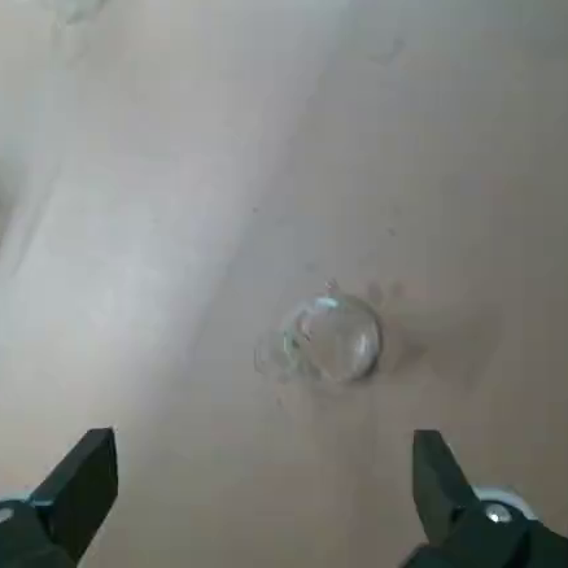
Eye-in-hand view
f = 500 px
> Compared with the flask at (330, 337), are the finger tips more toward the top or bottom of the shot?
bottom
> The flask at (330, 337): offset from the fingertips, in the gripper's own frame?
4.0 cm right, then 6.1 cm down, then 33.0 cm forward
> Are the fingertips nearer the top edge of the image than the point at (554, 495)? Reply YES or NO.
YES
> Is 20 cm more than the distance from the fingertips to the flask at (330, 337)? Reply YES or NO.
NO
